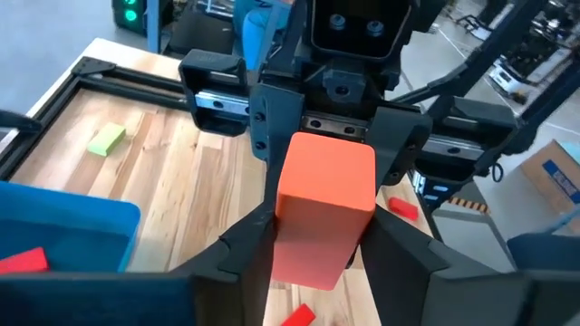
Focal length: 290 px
Operator: Is the orange block at (327, 196) skinnier than 1 centimeter? (Y/N)
Robot: N
Operator: Should the red block at (403, 208) be slid right or left to be centred horizontally, assuming the camera doesn't move?
Robot: Left
Operator: If the red block at (403, 208) had to go to where the orange block at (327, 196) is, what would the move be in the camera's left/right, up/down and forward/back directions? Answer in cm.
Robot: Left: 22 centimeters; up: 8 centimeters; back: 53 centimeters
